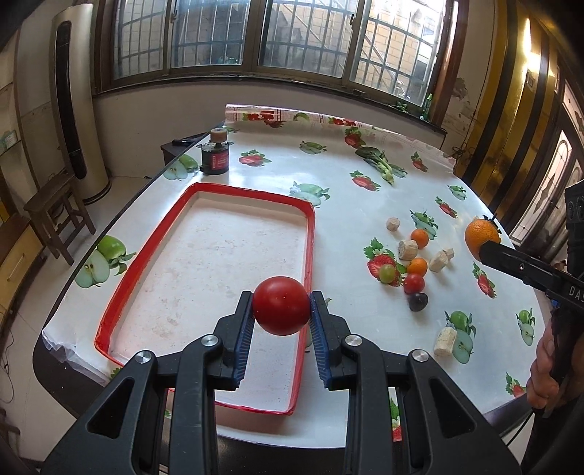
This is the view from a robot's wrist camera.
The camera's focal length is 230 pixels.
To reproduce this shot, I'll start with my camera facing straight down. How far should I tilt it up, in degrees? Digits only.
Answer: 46
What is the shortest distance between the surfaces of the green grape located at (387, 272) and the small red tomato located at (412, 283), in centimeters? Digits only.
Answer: 1.5
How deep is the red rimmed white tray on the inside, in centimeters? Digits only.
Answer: 2.4
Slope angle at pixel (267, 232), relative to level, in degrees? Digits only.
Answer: 1
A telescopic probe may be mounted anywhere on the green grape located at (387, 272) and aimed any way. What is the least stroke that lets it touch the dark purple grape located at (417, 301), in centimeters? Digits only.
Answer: 3.2
